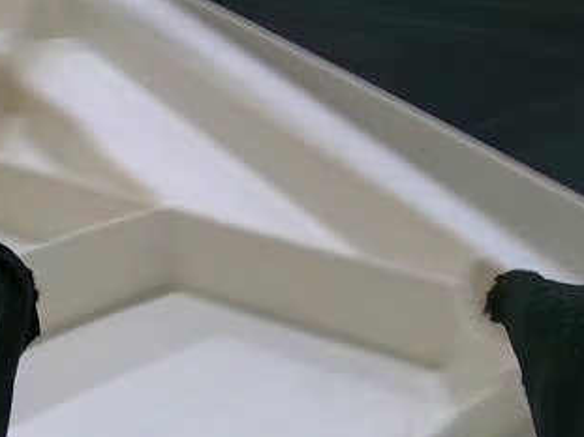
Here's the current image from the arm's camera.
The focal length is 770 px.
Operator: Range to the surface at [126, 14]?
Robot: About 415 millimetres
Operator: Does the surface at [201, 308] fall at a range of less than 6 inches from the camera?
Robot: No
